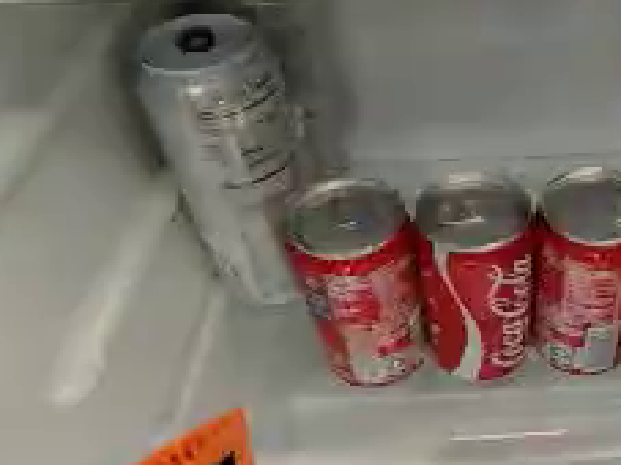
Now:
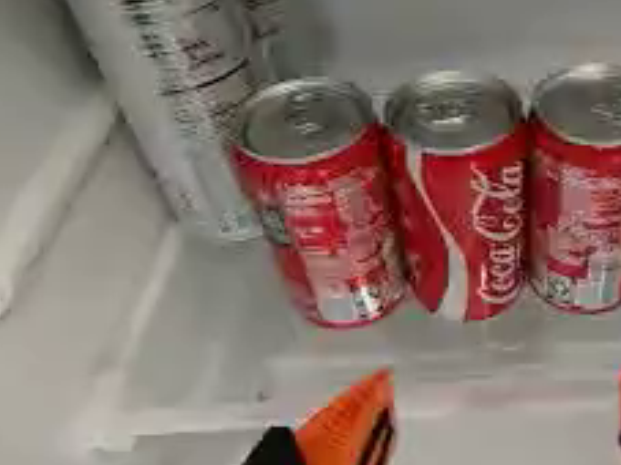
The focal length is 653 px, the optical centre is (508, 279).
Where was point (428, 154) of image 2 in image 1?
[452, 252]
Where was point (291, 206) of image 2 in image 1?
[335, 291]
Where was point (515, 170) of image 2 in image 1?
[525, 262]
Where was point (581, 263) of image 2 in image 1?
[580, 335]
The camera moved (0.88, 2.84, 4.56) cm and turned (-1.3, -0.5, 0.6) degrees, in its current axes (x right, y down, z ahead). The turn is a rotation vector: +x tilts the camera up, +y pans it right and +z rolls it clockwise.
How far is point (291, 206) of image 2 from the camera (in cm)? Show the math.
In image 1: (335, 291)
Lens distortion: small
With the camera's turn undone = (335, 291) rotated by (1.3, 0.5, -0.6) degrees = (341, 278)
Shift in y = 278 - 206 = 72 px
Pixels from centre = 278 - 279 = -1 px
Depth = (focal length × move down - pixels from centre × move ahead) / shift = (653 × 2.84 - (-1) × 4.56) / 72 = (1854.52 - (-4.56)) / 72 = 1859.08 / 72 = 25.8 cm
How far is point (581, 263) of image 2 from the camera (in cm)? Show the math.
In image 1: (580, 335)
Lens distortion: small
With the camera's turn undone = (580, 335) rotated by (1.3, 0.5, -0.6) degrees = (586, 319)
Shift in y = 319 - 263 = 56 px
Pixels from centre = 319 - 279 = 40 px
Depth = (focal length × move down - pixels from centre × move ahead) / shift = (653 × 2.84 - 40 × 4.56) / 56 = (1854.52 - 182.4) / 56 = 1672.12 / 56 = 29.9 cm
